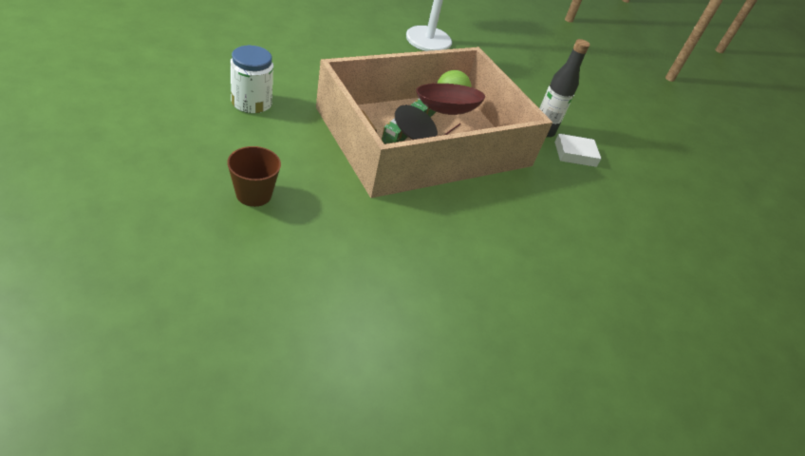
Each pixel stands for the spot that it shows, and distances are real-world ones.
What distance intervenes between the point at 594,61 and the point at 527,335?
1076 millimetres

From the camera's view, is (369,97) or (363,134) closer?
(363,134)

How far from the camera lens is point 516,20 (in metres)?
1.799

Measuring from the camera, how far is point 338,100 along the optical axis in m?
1.152

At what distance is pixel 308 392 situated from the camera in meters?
0.806

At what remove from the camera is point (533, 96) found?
1495 millimetres

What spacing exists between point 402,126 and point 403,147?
0.515 ft

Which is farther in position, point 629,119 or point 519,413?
point 629,119

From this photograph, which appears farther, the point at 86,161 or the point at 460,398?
the point at 86,161

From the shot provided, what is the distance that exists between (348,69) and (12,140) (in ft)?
2.111

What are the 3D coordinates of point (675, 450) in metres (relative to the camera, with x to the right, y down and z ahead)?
(0.406, 0.331, 0.855)

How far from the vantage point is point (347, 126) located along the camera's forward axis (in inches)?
44.74

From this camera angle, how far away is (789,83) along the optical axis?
186.9 cm

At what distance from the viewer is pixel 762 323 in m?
1.077

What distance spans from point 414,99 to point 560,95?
0.337m

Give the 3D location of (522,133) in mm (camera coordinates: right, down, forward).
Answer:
(246, -194, 1177)

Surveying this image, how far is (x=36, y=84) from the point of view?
115.0 centimetres
